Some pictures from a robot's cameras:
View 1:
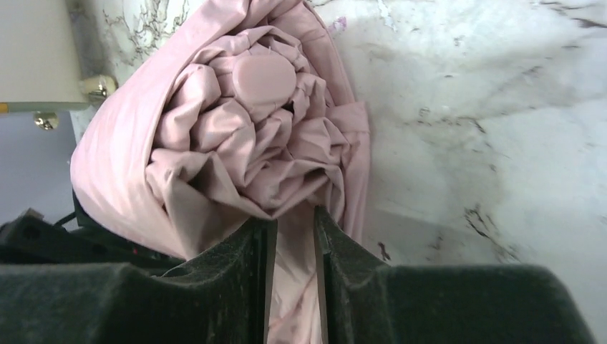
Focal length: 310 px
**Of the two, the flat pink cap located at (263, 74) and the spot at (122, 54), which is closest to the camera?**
the flat pink cap located at (263, 74)

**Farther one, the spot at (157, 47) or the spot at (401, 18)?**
the spot at (157, 47)

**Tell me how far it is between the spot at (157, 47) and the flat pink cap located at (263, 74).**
19.4 cm

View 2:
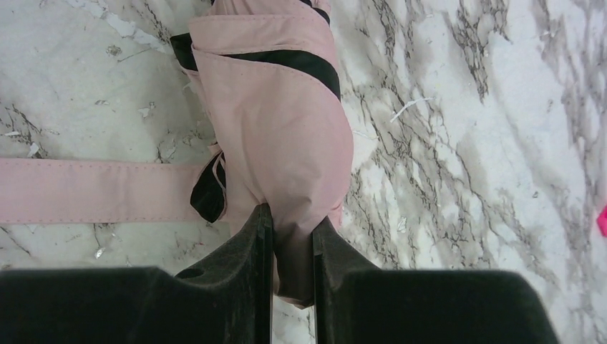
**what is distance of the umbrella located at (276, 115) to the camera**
12.3 cm

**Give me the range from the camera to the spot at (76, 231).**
14.7 cm

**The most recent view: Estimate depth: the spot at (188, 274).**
7.1 cm

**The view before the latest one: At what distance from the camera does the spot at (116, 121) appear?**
11.7 cm

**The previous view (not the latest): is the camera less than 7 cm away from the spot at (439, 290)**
yep

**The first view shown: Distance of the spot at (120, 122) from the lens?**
11.5 cm

